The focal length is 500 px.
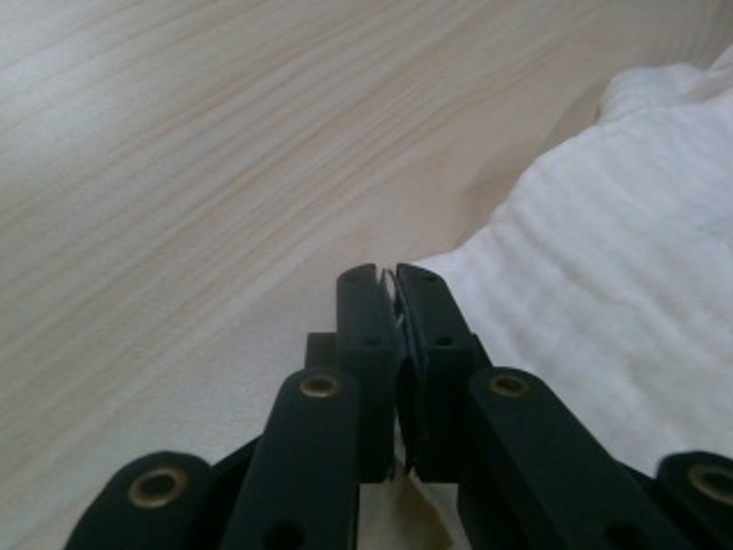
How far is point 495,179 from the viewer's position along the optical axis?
14.9cm

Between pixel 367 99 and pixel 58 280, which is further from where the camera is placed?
pixel 367 99

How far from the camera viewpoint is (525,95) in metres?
0.171

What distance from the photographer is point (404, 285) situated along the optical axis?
9.4 centimetres

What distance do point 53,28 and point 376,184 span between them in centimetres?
11.4

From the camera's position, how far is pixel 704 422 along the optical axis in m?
0.089

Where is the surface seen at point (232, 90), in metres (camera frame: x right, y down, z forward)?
(-0.041, -0.056, 0.150)

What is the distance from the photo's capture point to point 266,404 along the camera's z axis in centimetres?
10.5

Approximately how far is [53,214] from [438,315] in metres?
0.098

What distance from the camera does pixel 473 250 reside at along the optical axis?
0.384 feet

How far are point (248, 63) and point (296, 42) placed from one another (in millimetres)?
20

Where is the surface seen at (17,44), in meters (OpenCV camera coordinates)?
(-0.106, -0.070, 0.144)

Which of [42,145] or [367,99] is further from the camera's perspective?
[367,99]

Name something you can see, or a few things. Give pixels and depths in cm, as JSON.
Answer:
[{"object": "cloth", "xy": [681, 276], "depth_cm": 10.1}]

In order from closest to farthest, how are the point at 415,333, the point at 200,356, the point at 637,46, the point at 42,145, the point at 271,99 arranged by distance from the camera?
the point at 415,333
the point at 200,356
the point at 42,145
the point at 271,99
the point at 637,46

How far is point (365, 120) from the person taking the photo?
0.153 metres

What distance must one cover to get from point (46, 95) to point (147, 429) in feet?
0.338

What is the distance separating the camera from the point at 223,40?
0.161m
